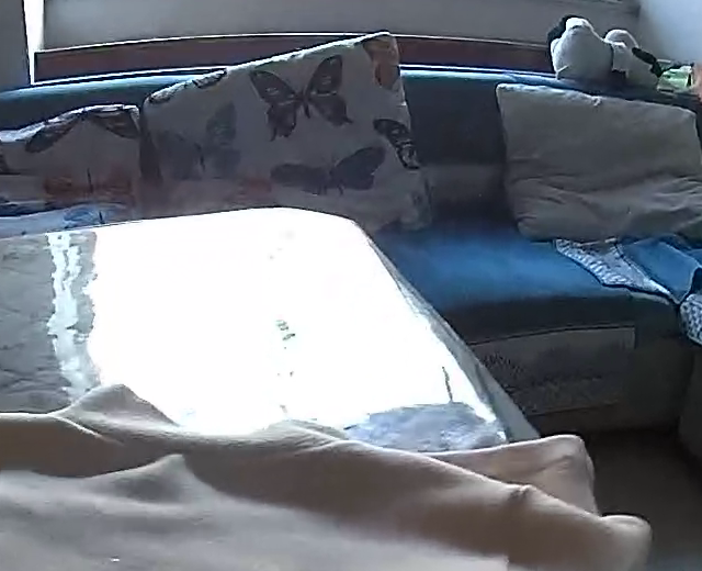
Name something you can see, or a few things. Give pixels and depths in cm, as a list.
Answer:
- blue corner sofa (576, 276): 159.7 cm

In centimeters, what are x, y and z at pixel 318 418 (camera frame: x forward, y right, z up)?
(30.3, -1.2, -5.0)

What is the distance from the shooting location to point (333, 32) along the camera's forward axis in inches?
101.52

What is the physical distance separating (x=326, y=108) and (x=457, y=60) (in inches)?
28.46

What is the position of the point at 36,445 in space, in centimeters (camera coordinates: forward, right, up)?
(25.0, -10.3, -5.0)

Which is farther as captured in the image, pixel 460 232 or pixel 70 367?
pixel 460 232

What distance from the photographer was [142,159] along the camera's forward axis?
5.852ft

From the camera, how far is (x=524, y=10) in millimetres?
2703

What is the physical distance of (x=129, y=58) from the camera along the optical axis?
2162 millimetres

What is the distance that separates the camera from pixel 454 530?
21.6cm

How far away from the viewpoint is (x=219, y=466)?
243 mm

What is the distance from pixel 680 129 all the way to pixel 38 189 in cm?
158.4

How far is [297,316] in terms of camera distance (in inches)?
16.08

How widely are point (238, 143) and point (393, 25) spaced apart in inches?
41.72

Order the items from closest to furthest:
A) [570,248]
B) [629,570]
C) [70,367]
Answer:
[629,570]
[70,367]
[570,248]

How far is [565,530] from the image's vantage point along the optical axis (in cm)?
20.7

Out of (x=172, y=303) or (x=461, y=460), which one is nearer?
(x=461, y=460)

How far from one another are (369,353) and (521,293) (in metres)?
1.149
